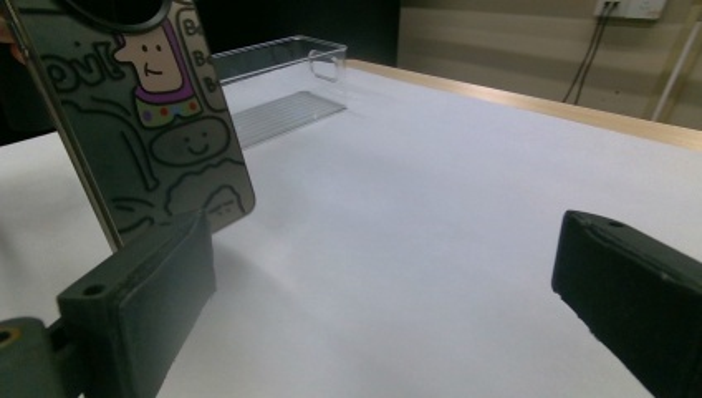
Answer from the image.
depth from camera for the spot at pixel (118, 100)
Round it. It's about 17 cm away.
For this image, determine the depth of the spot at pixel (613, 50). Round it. It's roughly 119 cm from the lens.
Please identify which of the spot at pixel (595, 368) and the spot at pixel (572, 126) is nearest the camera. The spot at pixel (595, 368) is in front.
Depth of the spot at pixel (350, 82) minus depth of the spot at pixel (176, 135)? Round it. The gap is 34 cm.
